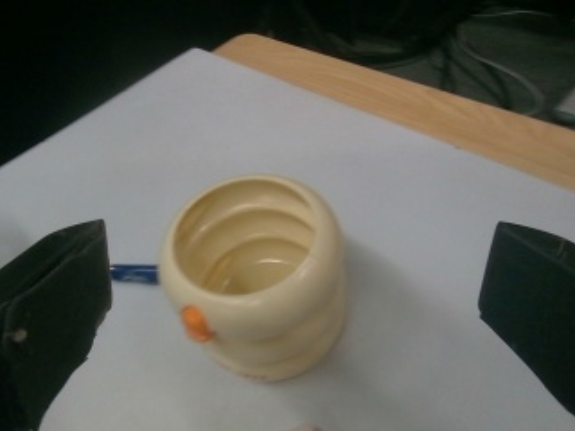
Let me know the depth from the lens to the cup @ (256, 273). 29 cm
